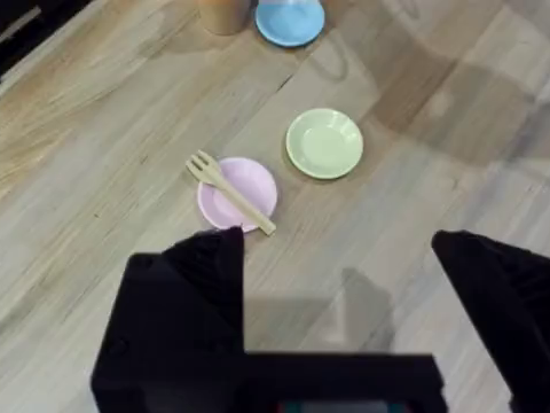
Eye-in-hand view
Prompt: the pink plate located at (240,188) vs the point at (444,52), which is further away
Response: The point at (444,52)

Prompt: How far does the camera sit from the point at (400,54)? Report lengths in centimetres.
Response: 49.0cm

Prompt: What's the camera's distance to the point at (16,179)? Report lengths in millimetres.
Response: 409mm

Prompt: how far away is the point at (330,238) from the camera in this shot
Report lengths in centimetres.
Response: 41.8cm

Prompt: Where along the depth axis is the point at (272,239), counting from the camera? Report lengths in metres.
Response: 0.413m

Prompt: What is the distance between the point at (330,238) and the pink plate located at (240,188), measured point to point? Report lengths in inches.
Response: 4.1in

